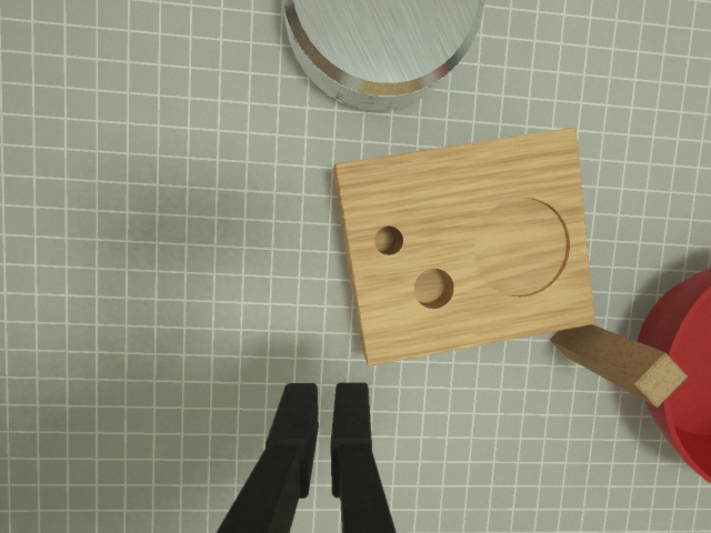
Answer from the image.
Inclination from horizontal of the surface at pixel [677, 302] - 71°
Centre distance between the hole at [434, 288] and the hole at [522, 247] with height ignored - 4 cm
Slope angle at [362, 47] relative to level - 0°
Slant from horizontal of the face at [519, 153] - 0°
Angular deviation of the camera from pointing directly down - 8°
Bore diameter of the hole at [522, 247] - 5 cm
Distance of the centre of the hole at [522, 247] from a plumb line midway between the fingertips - 10 cm
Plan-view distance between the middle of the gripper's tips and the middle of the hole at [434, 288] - 6 cm
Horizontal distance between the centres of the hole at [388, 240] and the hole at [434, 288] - 3 cm
